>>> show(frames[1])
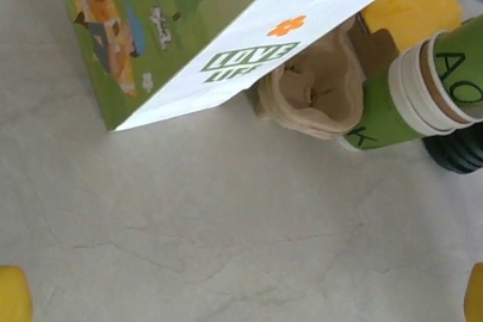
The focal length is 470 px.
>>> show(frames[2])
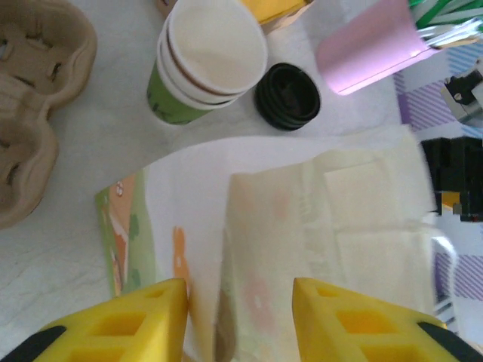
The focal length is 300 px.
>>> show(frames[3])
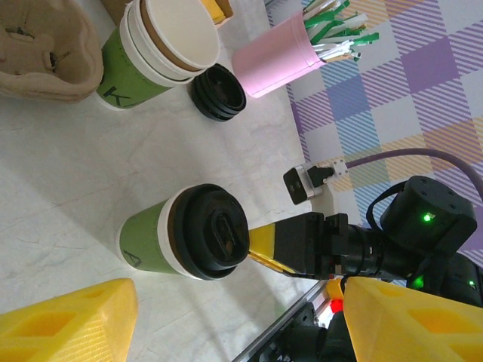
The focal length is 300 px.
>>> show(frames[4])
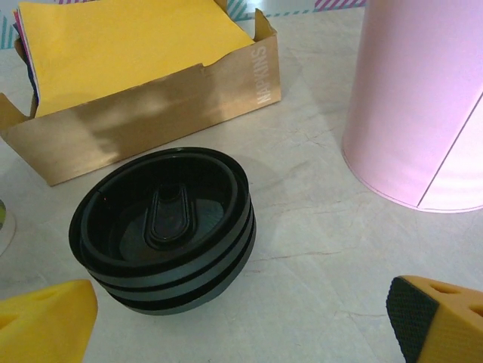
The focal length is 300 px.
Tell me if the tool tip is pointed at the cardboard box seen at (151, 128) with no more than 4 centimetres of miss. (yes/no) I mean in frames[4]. No.
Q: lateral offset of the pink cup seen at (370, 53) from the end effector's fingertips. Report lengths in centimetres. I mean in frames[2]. Approximately 19.0 centimetres right.
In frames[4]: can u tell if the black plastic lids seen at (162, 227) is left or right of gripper Easy: left.
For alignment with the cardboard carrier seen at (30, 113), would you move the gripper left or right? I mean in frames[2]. From what I can see, left.
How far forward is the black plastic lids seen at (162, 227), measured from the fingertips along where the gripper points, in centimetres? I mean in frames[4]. Estimated 6.3 centimetres.
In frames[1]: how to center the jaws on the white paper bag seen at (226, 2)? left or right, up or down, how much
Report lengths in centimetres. Shift it 0.9 centimetres left and 1.8 centimetres up.
